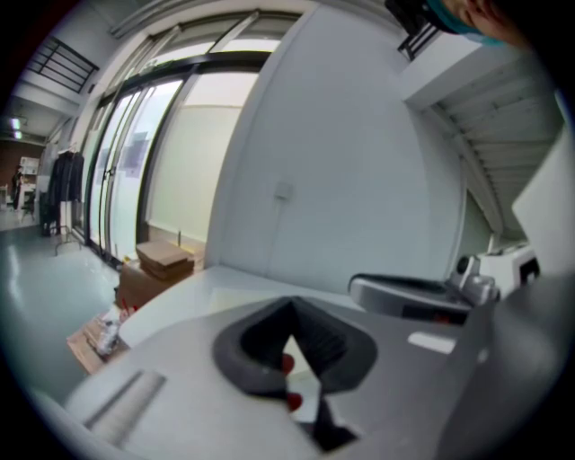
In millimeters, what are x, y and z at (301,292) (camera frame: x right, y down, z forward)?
(67, 324, 670)

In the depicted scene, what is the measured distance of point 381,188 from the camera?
76.6cm

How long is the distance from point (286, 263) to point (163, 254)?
2.193ft

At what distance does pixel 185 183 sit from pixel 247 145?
2.464 ft

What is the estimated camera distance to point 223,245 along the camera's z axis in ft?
2.449

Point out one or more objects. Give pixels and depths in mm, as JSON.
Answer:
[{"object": "table", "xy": [207, 282], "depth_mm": 540}]

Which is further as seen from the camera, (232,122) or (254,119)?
(232,122)

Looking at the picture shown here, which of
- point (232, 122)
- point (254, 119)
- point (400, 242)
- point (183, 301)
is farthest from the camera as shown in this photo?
point (232, 122)

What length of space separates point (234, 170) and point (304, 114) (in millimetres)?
554

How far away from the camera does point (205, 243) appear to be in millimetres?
1075

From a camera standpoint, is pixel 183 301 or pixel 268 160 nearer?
pixel 183 301

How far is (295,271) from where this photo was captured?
78.9 cm

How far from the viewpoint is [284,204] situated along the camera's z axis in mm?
746

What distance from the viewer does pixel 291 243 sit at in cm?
77.0

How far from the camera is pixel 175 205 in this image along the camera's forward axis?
1.018m

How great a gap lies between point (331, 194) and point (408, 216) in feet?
2.088

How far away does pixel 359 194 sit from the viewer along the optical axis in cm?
76.1

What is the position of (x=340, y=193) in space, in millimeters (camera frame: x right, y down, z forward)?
(302, -219, 754)
